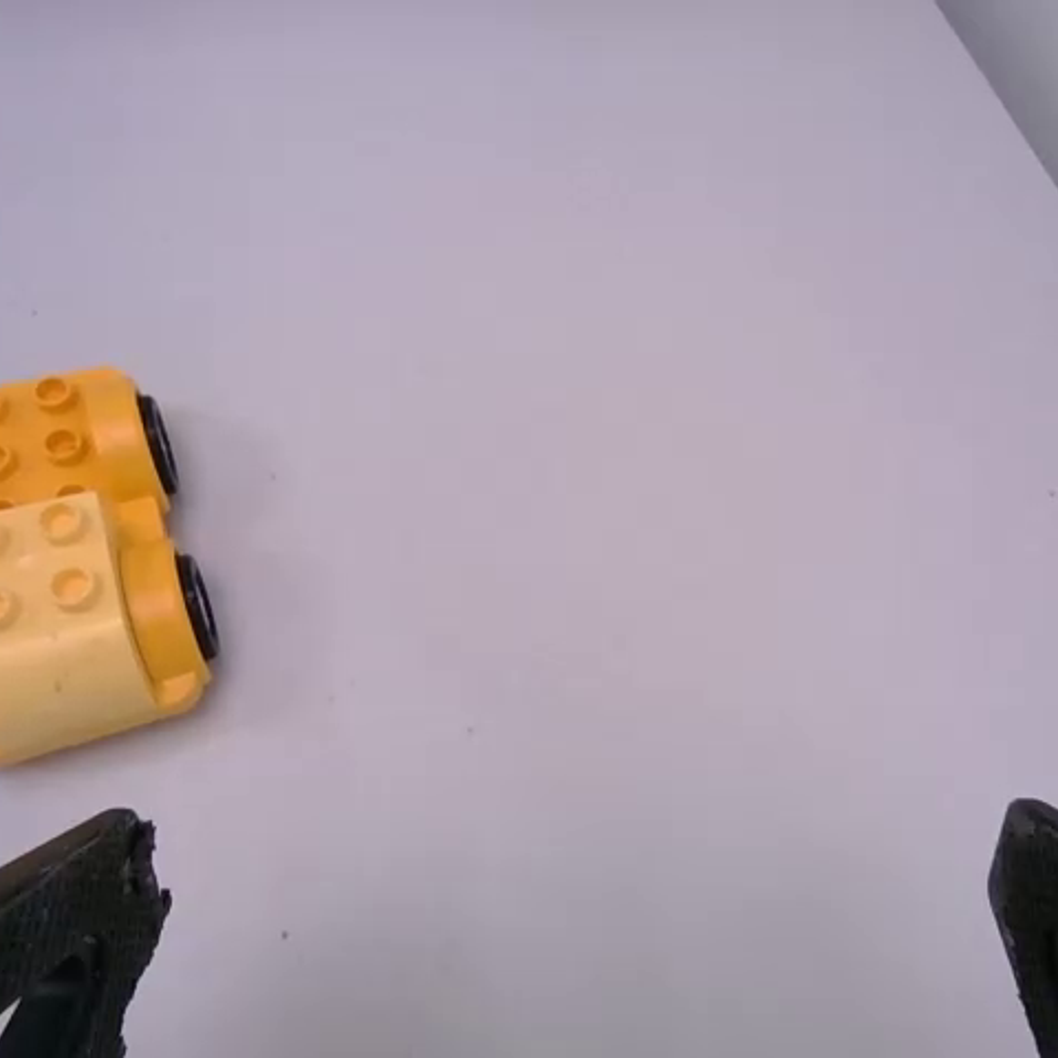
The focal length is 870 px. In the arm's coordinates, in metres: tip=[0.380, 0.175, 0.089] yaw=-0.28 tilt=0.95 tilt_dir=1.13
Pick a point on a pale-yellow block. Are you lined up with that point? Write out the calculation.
Pale-yellow block: at (49, 673)
Going straight down, the gripper lands at: (465, 925)
Offset right in the image ~ -0.092 m
Offset up in the image ~ 0.043 m
Image right, in the arm's axes = (cos(yaw), sin(yaw)) = (cos(-0.28), sin(-0.28)) = (0.961, -0.276)
Image up, in the arm's axes = (-sin(yaw), cos(yaw)) = (0.276, 0.961)
Move = offset right * image right + offset up * image up = -0.092 * (0.961, -0.276) + 0.043 * (0.276, 0.961) = (-0.077, 0.067) m
Target = tip + move = (0.380, 0.175) + (-0.077, 0.067) = (0.303, 0.242) m
Length of the move = sqrt((-0.077)**2 + 0.067**2) = 0.102 m
Lined up (within 0.02 m)? 0.102 >= 0.02, so no
